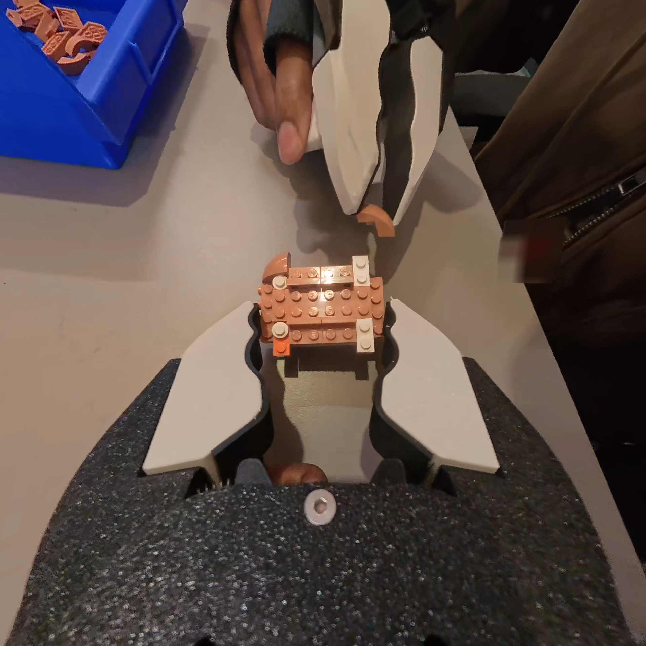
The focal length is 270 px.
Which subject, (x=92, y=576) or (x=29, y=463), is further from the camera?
(x=29, y=463)

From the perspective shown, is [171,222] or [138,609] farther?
[171,222]

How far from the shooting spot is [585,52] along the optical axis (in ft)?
0.575

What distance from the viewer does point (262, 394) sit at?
0.078 metres

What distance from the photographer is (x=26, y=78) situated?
0.445 feet

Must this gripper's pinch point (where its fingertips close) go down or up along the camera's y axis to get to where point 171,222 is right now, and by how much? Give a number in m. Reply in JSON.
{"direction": "up", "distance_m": 0.059}

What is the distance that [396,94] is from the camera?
13.5cm

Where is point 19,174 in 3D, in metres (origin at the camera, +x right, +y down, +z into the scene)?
(-0.213, -0.104, 0.190)

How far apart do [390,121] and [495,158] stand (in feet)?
0.543

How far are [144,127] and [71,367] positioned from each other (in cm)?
19.0

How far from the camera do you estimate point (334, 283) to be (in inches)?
5.11

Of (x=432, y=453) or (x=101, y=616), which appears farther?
(x=432, y=453)

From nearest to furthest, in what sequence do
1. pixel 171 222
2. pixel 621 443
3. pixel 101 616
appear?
pixel 101 616, pixel 171 222, pixel 621 443

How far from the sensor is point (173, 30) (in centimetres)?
21.1

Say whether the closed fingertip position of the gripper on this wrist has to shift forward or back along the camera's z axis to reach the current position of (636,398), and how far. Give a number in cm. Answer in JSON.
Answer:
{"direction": "forward", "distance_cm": 4.4}

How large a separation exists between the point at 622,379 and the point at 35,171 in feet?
1.432

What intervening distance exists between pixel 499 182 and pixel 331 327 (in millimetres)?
227

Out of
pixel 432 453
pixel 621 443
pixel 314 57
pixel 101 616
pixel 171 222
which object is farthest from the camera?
pixel 621 443

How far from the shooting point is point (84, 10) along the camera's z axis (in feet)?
0.831

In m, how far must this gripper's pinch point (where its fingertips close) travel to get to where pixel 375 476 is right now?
0.096

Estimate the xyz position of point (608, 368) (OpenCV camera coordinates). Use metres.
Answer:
(0.203, 0.032, 0.192)

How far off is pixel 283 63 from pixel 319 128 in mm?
30

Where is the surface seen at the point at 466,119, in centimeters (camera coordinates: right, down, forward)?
(19.5, -27.6, 36.8)

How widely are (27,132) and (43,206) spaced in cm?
4.3

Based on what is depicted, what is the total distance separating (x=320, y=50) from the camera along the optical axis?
0.343 feet

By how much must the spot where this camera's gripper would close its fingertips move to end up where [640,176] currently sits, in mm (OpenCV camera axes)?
(192, -79, 19)

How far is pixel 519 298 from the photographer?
7.26 inches
